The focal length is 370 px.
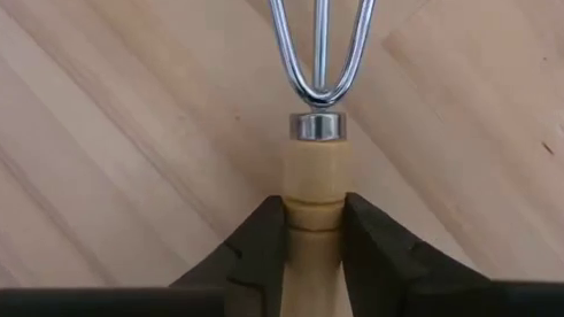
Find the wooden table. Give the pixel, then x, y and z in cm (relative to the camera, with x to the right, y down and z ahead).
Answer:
(84,110), at (-6.2, -1.5, 11.5)

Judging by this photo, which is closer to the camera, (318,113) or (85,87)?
(318,113)

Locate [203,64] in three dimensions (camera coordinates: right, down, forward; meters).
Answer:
(-0.024, -0.029, 0.114)

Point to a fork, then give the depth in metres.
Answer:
(316, 110), 0.102 metres

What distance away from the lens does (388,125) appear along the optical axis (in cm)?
11.7

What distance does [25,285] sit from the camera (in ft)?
0.390

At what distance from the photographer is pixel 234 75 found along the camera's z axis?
0.115 meters

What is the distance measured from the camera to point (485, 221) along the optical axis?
0.120 m

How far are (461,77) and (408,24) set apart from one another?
0.077 ft

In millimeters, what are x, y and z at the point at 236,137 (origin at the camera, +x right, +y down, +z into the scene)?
(-14, -7, 116)

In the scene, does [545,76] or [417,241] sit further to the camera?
[545,76]

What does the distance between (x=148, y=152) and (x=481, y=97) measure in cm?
10.6

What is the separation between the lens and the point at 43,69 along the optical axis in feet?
0.372

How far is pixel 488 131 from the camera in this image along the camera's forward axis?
11.7 cm

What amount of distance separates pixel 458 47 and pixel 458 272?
0.078 meters

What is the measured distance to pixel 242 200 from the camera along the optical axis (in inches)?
4.64

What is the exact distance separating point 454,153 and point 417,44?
0.118 feet

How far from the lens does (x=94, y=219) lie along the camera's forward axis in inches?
4.63
